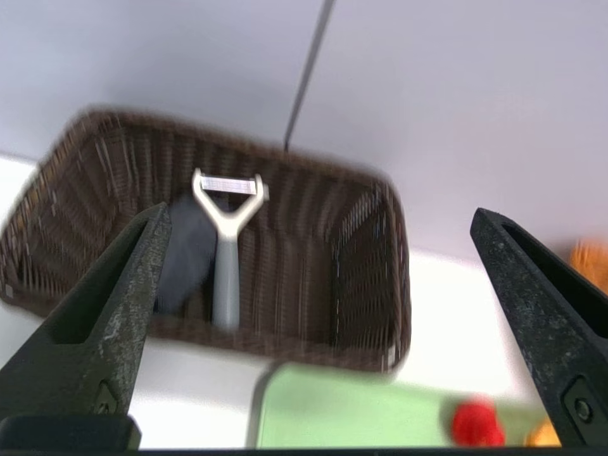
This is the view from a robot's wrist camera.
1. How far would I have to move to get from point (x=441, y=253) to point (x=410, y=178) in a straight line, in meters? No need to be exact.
roughly 0.13 meters
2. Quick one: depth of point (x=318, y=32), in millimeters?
roughly 301 millimeters
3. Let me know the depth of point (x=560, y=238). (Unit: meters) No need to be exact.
roughly 0.45 meters
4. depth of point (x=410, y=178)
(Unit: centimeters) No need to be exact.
roughly 40 centimeters
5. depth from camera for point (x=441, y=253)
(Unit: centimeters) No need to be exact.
roughly 49 centimeters
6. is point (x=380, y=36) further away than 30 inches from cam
no
